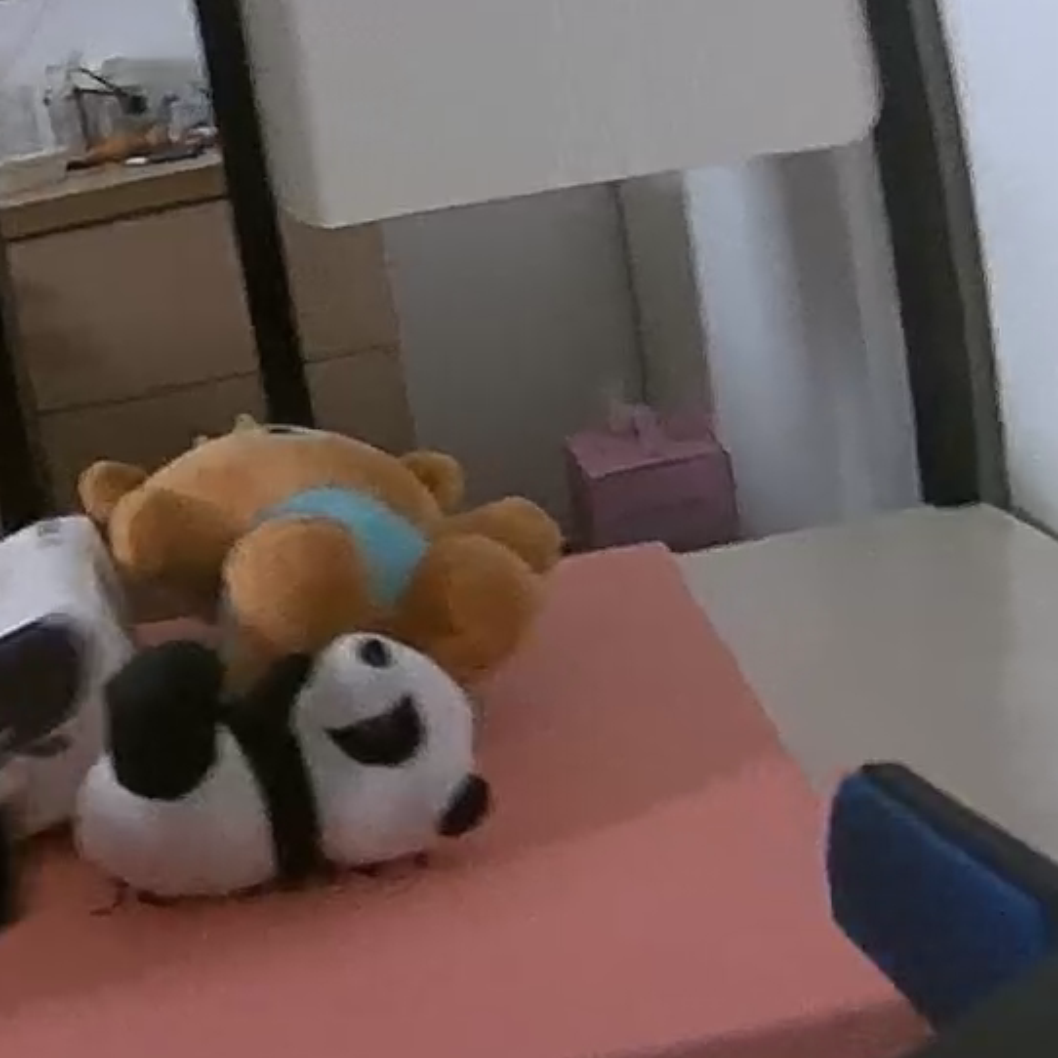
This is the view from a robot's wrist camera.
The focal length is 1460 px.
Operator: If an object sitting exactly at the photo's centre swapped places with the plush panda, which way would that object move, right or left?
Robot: Left
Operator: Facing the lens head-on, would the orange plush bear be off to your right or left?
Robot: Right
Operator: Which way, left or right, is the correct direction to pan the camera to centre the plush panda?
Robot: Left
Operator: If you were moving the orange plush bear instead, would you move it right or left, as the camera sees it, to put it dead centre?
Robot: Right
